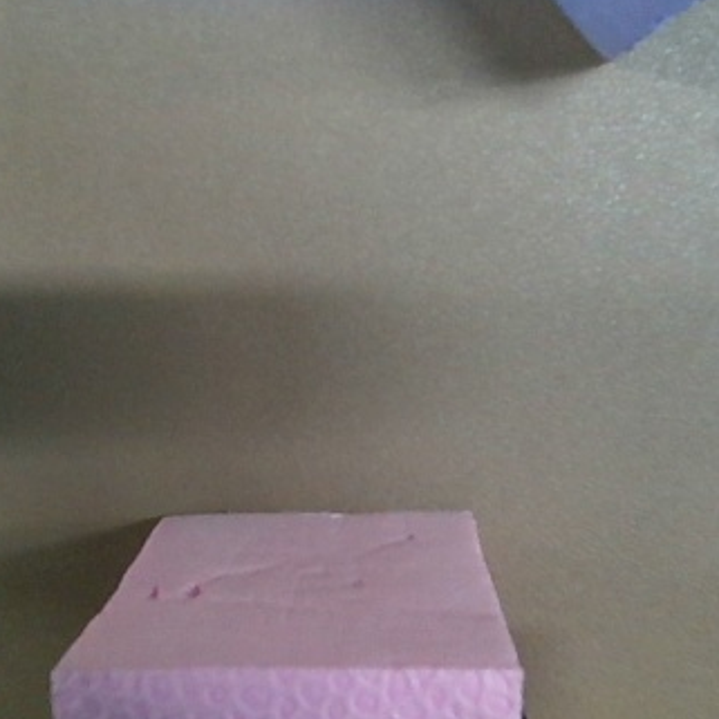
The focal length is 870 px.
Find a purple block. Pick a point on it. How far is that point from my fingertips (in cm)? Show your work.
Where the fingertips would meet: at (313, 684), depth ~ 16.4 cm
Purple block: at (287, 706), depth ~ 10.5 cm
Forward = object depth - fingertip depth = 10.5 - 16.4 = -5.9 cm
Right of the fingertips ~ 0.1 cm
Down from the fingertips ~ -1.9 cm
Straight-line distance = sqrt(forward**2 + right**2 + down**2) = sqrt((-5.9)**2 + 0.1**2 + (-1.9)**2) = 6.2 cm
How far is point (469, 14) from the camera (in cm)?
15.3
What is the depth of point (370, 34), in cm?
15.5
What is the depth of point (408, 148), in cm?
15.7
